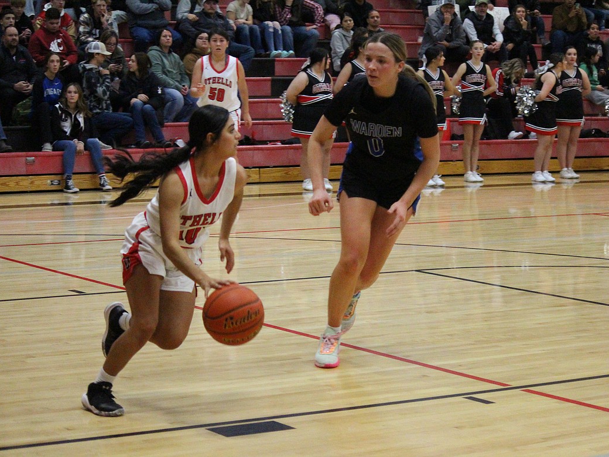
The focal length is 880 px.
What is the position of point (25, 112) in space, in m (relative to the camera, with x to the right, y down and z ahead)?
(-3.71, -1.54, 11.76)

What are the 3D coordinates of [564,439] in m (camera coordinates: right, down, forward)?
(0.85, 0.69, 2.88)

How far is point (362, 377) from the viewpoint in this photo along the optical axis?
3721 mm

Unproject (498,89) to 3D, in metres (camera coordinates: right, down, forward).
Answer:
(3.21, -2.30, 14.62)

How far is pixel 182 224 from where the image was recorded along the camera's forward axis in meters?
3.38

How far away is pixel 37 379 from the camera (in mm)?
3638

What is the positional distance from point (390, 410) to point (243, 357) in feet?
3.33

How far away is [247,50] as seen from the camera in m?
13.8

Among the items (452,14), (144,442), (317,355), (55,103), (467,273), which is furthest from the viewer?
(452,14)

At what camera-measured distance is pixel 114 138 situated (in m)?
12.2

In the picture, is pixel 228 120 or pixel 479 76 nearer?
pixel 228 120

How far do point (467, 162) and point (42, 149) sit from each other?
6103 mm

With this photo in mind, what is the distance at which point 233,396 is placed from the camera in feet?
11.3

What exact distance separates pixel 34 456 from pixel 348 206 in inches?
70.6

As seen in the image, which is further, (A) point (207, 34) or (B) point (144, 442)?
(A) point (207, 34)

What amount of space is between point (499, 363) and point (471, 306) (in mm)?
1204

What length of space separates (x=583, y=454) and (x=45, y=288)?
380 centimetres

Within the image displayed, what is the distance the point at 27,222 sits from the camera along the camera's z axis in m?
8.84

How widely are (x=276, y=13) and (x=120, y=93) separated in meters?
3.65

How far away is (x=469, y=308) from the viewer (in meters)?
5.01

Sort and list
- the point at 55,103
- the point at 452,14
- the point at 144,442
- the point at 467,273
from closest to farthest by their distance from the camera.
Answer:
1. the point at 144,442
2. the point at 467,273
3. the point at 55,103
4. the point at 452,14

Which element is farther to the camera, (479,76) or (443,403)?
(479,76)

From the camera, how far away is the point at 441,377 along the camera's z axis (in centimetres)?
369
